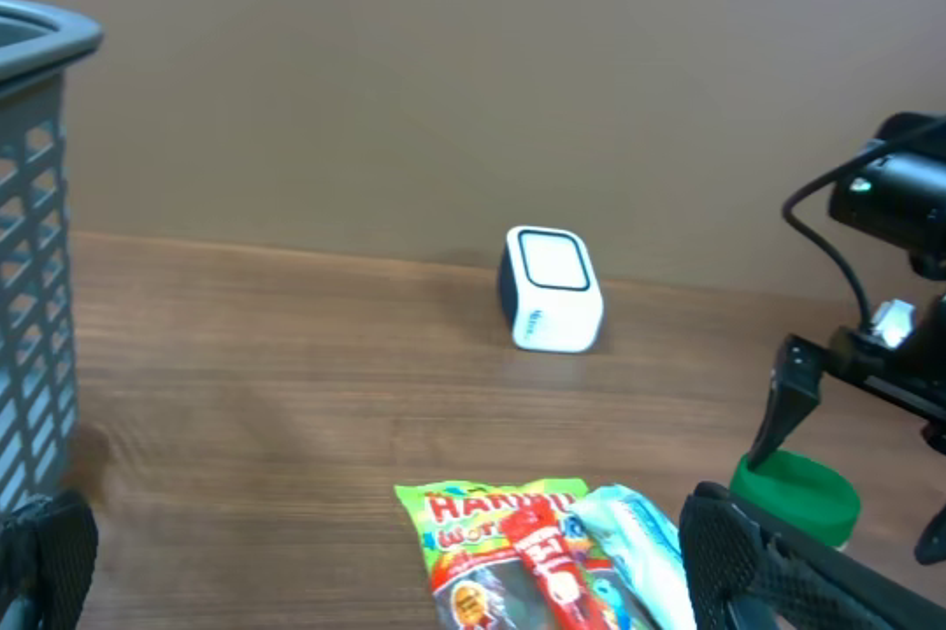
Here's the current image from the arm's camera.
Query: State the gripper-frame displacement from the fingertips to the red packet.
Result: right 8.8 cm; down 20.3 cm; forward 18.6 cm
